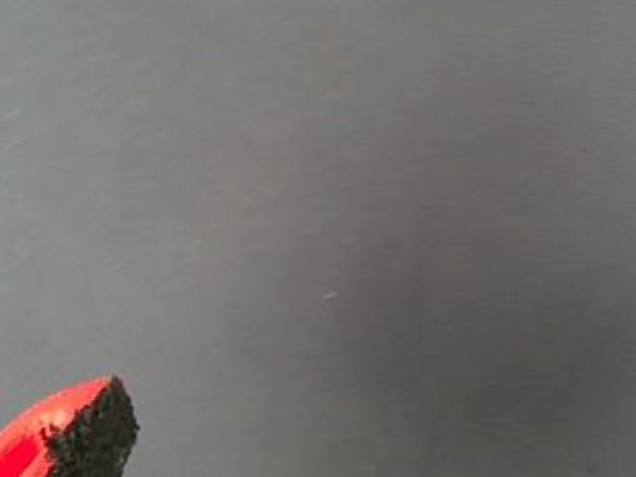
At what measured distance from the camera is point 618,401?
23.7cm

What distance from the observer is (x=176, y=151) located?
229 millimetres

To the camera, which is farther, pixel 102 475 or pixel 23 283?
pixel 23 283

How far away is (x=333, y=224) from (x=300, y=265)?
0.049 ft

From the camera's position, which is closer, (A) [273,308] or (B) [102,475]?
(B) [102,475]

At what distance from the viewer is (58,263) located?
9.15 inches

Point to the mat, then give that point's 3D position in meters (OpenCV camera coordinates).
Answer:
(380, 242), at (0.019, 0.001, 0.232)

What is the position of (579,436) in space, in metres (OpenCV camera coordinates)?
(0.080, 0.061, 0.238)

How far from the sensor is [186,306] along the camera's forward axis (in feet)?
0.767

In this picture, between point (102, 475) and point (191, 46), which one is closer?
point (102, 475)

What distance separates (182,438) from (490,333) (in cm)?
9.4

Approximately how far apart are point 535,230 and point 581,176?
2.1cm

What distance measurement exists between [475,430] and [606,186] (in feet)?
0.272

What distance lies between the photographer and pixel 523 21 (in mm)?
226

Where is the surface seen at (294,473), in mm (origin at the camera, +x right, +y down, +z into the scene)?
(-6, 69, 239)

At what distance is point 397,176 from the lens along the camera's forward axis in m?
0.230

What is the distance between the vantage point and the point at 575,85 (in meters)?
0.228

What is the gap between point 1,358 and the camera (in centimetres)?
23.5
